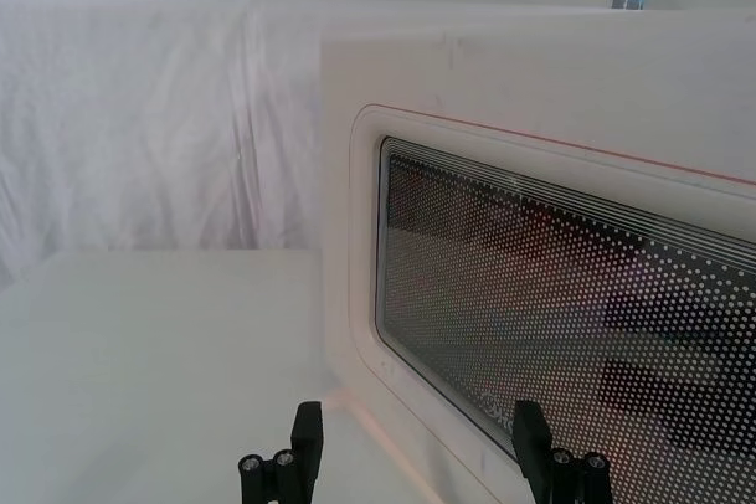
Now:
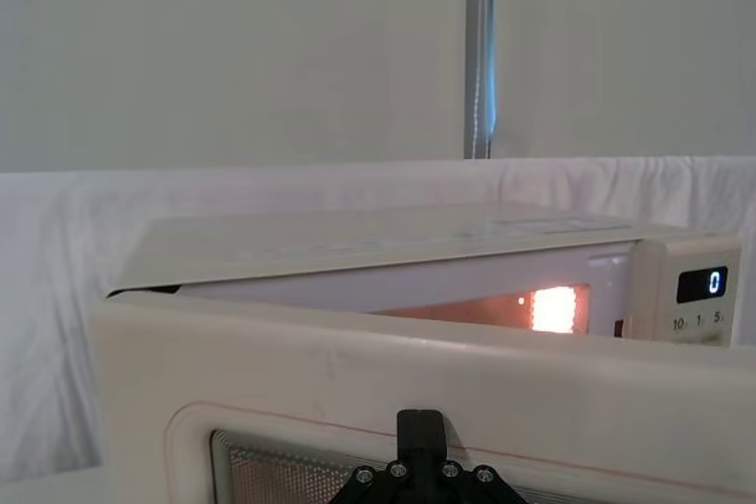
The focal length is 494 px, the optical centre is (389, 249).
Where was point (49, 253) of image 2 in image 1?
[230, 68]
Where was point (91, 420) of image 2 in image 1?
[255, 219]
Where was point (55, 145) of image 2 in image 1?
out of view
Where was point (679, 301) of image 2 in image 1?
out of view
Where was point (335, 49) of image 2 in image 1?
out of view
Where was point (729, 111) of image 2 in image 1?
out of view
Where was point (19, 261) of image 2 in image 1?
[208, 72]
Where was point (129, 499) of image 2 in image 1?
[342, 187]
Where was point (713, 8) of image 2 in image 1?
out of view
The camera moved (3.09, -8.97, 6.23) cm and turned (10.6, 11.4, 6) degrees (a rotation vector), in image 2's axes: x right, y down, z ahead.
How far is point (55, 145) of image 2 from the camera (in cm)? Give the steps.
In image 1: out of view, so can't triangulate
Depth by eye ≈ 70.9 cm
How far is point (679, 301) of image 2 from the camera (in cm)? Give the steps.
In image 1: out of view, so can't triangulate
Depth by eye ≈ 35.7 cm
